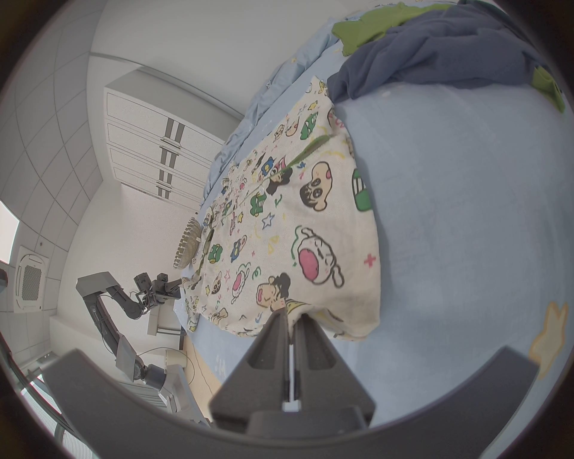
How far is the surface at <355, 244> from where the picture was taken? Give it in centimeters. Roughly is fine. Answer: 10 centimetres
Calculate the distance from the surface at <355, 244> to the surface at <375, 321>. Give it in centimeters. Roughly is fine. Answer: 5 centimetres
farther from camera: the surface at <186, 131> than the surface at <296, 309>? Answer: Yes
